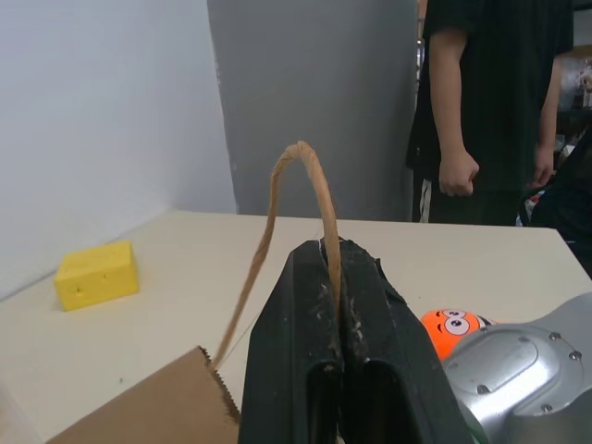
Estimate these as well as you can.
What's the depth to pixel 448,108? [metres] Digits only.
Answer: 0.839
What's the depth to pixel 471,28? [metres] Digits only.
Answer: 0.812
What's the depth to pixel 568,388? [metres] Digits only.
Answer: 0.162
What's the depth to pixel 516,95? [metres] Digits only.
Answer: 0.848
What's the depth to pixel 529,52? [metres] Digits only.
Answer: 0.835
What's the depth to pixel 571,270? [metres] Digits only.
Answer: 0.493
